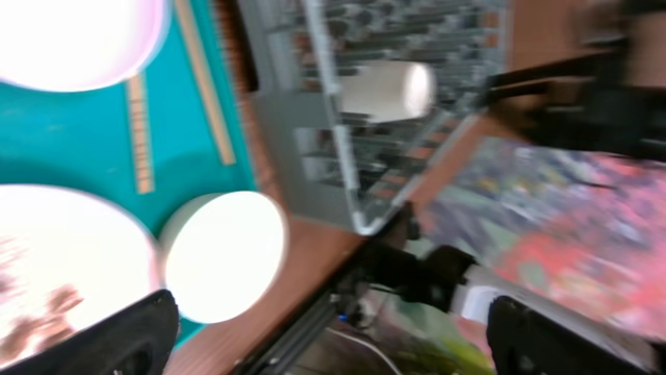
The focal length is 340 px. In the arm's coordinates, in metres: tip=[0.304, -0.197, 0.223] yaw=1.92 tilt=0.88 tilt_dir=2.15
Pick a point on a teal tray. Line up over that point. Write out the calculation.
Teal tray: pixel (66, 149)
Where the gripper would land: (84, 175)
Error right in the picture ≈ -0.007 m
Error up in the picture ≈ 0.019 m
Picture right, in the arm's axes = (cos(yaw), sin(yaw)) = (cos(1.92), sin(1.92)) = (-0.342, 0.940)
Picture up, in the arm's axes = (-sin(yaw), cos(yaw)) = (-0.940, -0.342)
Move = error right · picture right + error up · picture up = -0.007 · (-0.342, 0.940) + 0.019 · (-0.940, -0.342) = (-0.015, -0.013) m
Target = tip + move = (0.304, -0.197) + (-0.015, -0.013) = (0.289, -0.210) m
Distance to move = √((-0.015)² + (-0.013)²) = 0.01985 m
Lined up already (within 0.02 m)? 0.01985 < 0.02, so yes
